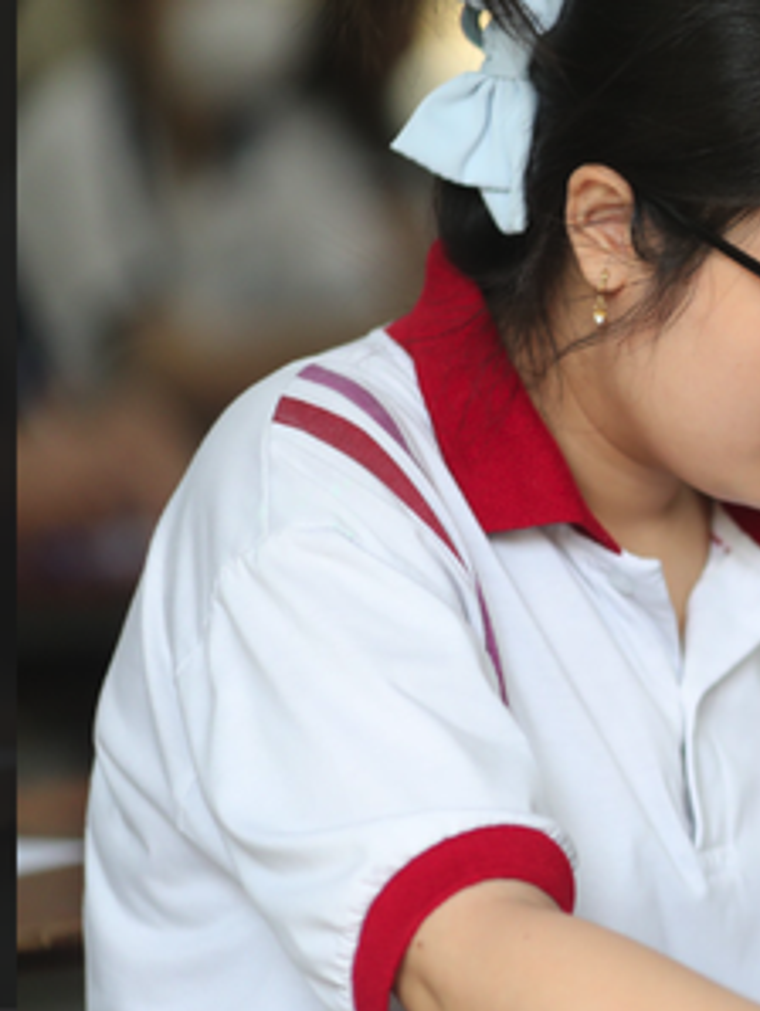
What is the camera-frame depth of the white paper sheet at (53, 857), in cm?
282.0
